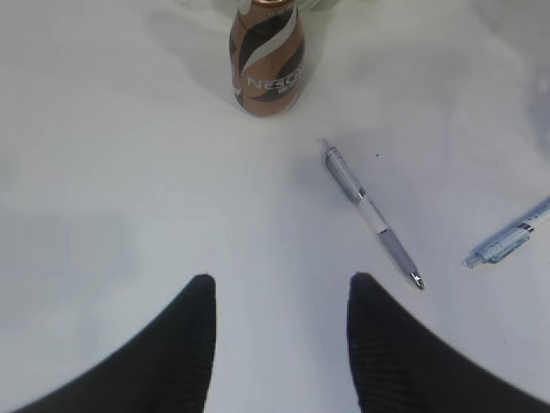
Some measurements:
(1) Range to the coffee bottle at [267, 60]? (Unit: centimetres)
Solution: about 29.3 centimeters
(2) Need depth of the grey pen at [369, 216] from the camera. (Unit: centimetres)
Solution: about 35.5 centimeters
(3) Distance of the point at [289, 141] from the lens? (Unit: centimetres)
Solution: about 37.4 centimeters
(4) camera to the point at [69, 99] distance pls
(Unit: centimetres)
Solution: about 37.5 centimeters
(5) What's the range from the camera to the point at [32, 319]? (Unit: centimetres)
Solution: about 33.3 centimeters
